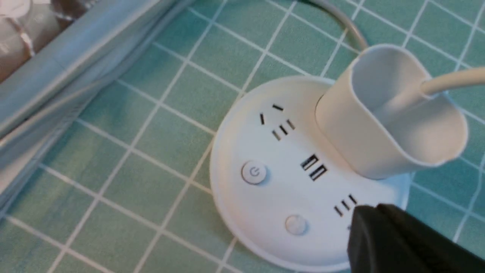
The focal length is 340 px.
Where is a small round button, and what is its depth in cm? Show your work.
Location: (253, 171)
Edges: (242, 169), (265, 176)
Size in pixels = sqrt((265 - 242)^2 + (176 - 169)^2) = 24 px
Real size ≈ 1.5 cm
Distance = focal length * real size / size in pixels = 340 * 1.5 / 24 = 21.2 cm
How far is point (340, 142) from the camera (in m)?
0.20
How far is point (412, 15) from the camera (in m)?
0.28
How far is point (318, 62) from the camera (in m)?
0.27
